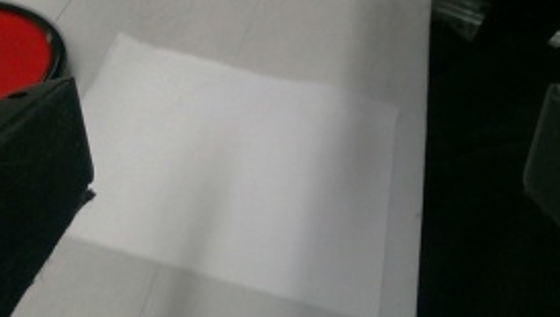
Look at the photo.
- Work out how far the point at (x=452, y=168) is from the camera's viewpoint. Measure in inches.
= 9.9
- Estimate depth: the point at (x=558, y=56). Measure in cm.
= 32.2
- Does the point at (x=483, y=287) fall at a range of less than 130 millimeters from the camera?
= No.
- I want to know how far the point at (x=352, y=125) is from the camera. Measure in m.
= 0.230
